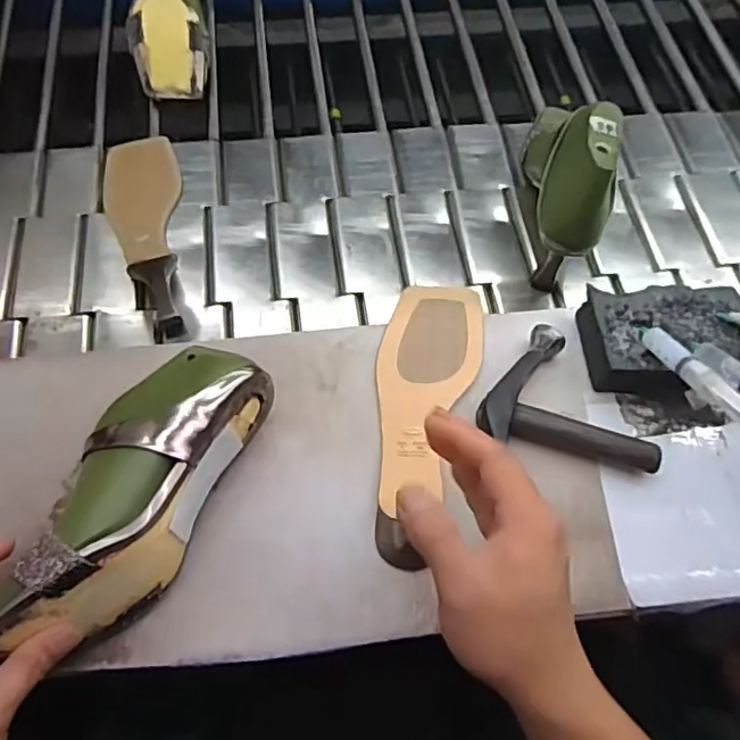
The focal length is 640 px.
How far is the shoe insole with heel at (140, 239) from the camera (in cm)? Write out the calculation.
Edges: (154, 137), (162, 342)
Actual size: about 20.3 cm
Size in the image = sqrt((162 - 154)^2 + (342 - 137)^2) = 205 px
Distance from the camera = focal length * actual size / size in the image = 640 * 20.3 / 205 = 63.4 cm
